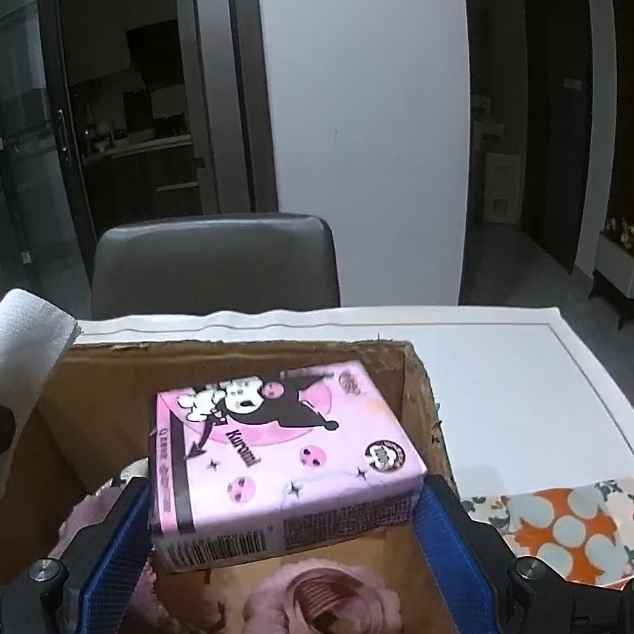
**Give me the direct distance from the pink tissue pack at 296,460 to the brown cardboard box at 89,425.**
18.9 cm

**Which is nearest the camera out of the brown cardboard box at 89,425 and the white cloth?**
the white cloth

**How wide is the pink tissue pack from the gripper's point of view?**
6.7 cm

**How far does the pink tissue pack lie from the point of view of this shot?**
10.7 cm

